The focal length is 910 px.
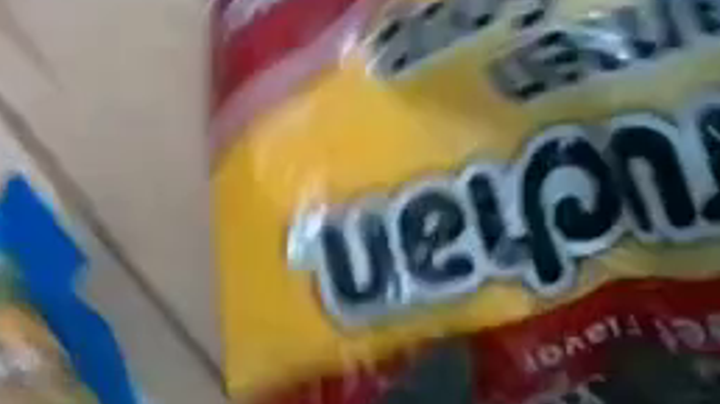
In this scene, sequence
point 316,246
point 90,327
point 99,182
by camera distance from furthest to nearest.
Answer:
point 99,182 → point 90,327 → point 316,246

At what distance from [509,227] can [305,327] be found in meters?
0.031

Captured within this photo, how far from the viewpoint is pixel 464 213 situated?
0.348ft

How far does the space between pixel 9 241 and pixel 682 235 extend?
0.384ft

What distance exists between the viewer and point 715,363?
0.097m

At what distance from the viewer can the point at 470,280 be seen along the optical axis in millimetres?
106

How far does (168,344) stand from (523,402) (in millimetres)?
70

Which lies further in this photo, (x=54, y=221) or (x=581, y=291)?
(x=54, y=221)

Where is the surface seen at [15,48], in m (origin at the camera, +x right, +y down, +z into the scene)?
(-0.071, -0.032, 0.200)

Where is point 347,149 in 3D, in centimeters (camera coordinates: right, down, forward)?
(-0.1, -0.7, 11.6)

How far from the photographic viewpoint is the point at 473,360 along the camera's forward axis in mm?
105

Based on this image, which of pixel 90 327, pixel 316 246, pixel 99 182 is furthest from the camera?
pixel 99 182

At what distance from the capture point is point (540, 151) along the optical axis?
0.099 meters

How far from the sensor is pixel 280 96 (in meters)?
0.123

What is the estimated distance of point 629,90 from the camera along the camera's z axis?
0.091 m

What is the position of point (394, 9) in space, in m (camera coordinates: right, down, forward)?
(0.005, -0.023, 0.112)

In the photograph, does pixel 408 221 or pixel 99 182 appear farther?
pixel 99 182

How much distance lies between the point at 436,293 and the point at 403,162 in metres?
0.016

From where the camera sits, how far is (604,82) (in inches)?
3.65

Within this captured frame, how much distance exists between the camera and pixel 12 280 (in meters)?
0.158

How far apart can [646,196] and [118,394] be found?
86 millimetres

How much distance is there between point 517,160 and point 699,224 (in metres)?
0.022
